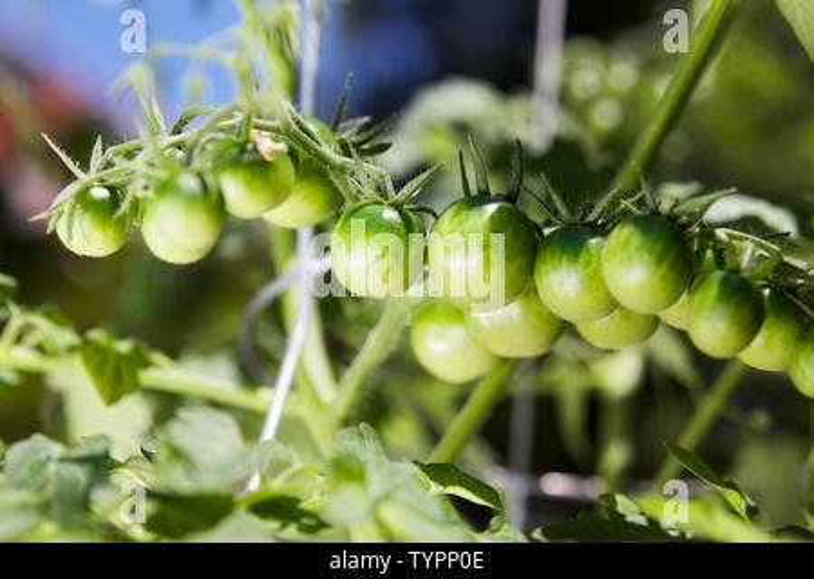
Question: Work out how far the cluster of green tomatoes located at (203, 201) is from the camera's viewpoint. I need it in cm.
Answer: ~27.7 cm

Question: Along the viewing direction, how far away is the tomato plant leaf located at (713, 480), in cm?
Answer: ~30.0 cm

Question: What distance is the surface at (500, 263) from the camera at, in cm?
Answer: ~30.0 cm

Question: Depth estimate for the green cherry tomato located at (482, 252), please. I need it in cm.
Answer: ~29.4 cm

